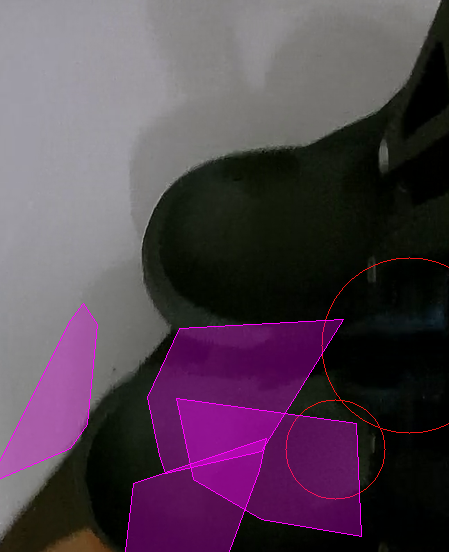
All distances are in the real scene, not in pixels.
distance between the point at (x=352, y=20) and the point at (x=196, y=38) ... 9.4 cm
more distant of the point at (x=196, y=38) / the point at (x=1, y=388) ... the point at (x=196, y=38)
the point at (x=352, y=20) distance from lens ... 28.6 cm
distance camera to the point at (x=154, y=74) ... 28.9 cm
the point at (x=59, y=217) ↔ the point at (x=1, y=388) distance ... 9.5 cm
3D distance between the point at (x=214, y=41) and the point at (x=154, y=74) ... 4.1 cm
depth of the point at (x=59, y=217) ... 26.9 cm
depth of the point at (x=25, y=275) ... 26.3 cm
